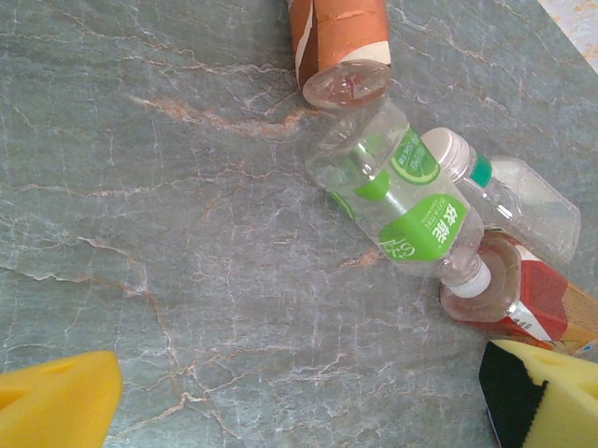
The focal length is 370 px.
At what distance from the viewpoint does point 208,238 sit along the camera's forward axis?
214 mm

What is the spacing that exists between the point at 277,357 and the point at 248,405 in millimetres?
32

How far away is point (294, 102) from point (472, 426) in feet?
1.03

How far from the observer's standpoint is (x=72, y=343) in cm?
17.9

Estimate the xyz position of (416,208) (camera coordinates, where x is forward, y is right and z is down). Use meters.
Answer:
(0.218, 0.072, -0.010)

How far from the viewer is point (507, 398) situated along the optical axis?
0.269 feet

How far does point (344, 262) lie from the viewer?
0.26 metres

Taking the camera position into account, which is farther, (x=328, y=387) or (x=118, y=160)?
(x=328, y=387)

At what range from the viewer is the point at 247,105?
0.23 metres

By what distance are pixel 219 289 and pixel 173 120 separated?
10.0cm

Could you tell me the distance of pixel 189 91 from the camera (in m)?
0.21

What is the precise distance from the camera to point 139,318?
194mm

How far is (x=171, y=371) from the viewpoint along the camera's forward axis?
0.20 m

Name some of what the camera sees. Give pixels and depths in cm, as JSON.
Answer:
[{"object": "green-labelled bottle", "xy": [402, 196], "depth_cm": 21.4}, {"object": "red-labelled bottle", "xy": [523, 294], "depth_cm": 25.4}, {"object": "orange-labelled bottle", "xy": [341, 42], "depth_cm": 19.4}, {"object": "white cap", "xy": [448, 153], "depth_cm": 25.2}]

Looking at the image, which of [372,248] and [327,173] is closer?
[327,173]

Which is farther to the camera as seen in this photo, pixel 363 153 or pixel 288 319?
pixel 288 319

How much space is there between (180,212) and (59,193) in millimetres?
59

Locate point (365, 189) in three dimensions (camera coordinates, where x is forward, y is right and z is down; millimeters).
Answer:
(212, 41, -20)
